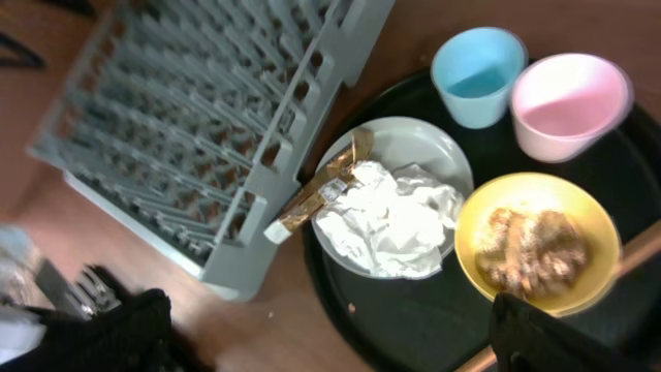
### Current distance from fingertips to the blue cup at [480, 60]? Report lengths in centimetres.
32.8

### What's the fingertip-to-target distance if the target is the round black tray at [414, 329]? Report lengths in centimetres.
28.8

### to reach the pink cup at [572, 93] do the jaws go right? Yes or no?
Yes

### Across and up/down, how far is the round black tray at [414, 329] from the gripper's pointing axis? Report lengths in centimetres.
right: 8.8, down: 20.6

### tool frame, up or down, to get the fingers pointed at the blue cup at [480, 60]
up

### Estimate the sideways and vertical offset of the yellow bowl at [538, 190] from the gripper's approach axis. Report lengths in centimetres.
right: 19.1, down: 6.0

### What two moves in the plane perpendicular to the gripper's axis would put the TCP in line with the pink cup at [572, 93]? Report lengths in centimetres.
right: 21.0, up: 2.4

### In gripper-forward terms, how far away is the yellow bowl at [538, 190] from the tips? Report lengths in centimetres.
20.4

